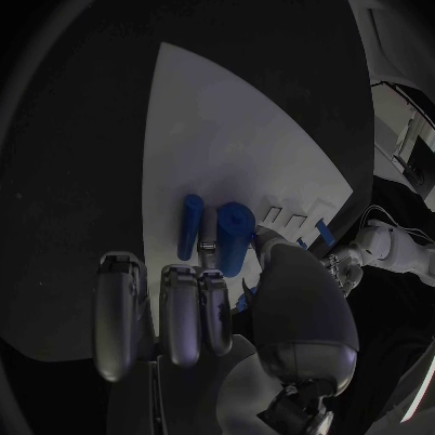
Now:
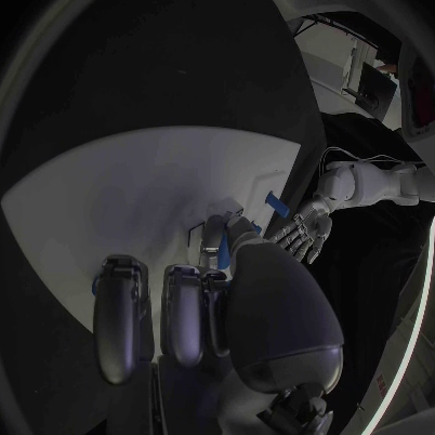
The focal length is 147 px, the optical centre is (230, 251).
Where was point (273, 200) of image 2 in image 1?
[322, 227]
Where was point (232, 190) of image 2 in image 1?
[300, 197]
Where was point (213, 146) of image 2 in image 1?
[305, 152]
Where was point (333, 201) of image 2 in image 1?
[368, 255]
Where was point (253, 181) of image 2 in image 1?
[314, 200]
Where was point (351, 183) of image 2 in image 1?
[387, 244]
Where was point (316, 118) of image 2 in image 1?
[369, 172]
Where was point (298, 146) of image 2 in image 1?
[350, 191]
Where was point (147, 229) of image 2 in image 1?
[241, 184]
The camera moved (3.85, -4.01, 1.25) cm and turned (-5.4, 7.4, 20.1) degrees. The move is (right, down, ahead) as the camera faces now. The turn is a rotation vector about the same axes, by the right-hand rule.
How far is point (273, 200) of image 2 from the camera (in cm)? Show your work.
In image 1: (322, 227)
Lens distortion: too large to triangulate
Estimated depth ≈ 23.5 cm
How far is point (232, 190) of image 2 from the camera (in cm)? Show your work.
In image 1: (300, 197)
Lens distortion: too large to triangulate
Estimated depth ≈ 16.0 cm
